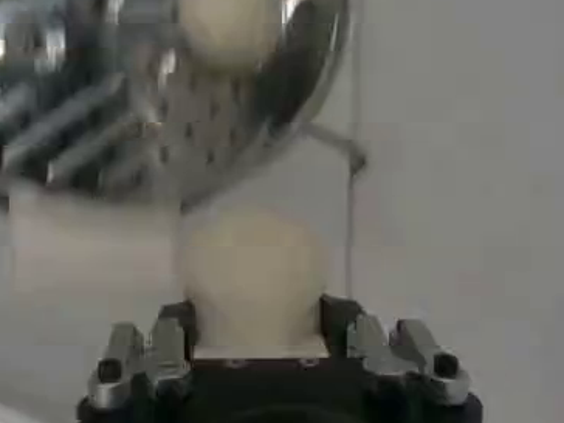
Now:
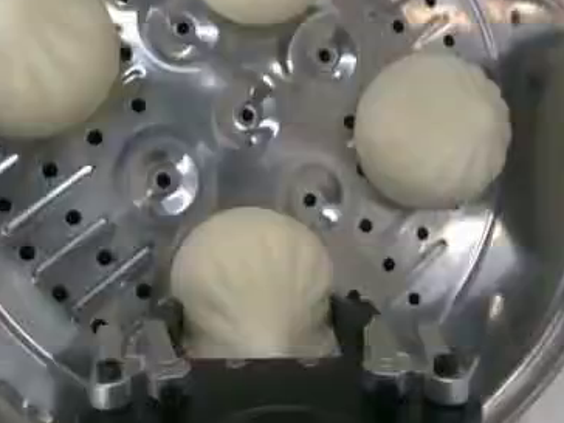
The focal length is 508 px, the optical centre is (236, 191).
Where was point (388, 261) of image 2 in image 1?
[212, 106]
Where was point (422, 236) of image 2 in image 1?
[235, 87]
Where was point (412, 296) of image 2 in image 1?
[232, 130]
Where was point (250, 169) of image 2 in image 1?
[102, 38]
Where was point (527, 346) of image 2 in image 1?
[292, 113]
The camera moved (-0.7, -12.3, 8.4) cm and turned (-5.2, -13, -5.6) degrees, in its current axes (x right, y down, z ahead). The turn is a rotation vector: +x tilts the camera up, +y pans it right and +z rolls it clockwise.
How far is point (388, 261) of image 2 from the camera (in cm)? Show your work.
Same point in image 1: (212, 106)
Lens distortion: small
Without the rotation = (212, 106) rotated by (5.2, 13, 5.6) degrees = (340, 59)
Shift in y = 59 - 261 = -202 px
Pixels from centre = 59 - 191 = -132 px
Depth = (focal length * move down - pixels from centre * move ahead) / shift = (508 * (-12.3) - (-132) * 8.4) / (-202) = (-6248.4 - (-1108.8)) / (-202) = -5139.6 / (-202) = 25.4 cm
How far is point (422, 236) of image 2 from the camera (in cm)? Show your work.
Same point in image 1: (235, 87)
Lens distortion: small
Without the rotation = (235, 87) rotated by (5.2, 13, 5.6) degrees = (367, 40)
Shift in y = 40 - 236 = -196 px
Pixels from centre = 40 - 191 = -151 px
Depth = (focal length * move down - pixels from centre * move ahead) / shift = (508 * (-12.3) - (-151) * 8.4) / (-196) = (-6248.4 - (-1268.4)) / (-196) = -4980 / (-196) = 25.4 cm
